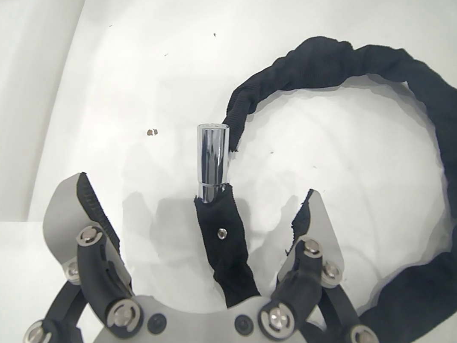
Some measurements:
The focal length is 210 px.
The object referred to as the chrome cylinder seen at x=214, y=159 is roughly 4.5 cm long.
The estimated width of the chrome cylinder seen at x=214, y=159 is 1.8 cm.
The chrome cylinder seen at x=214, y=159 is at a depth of 11.6 cm.
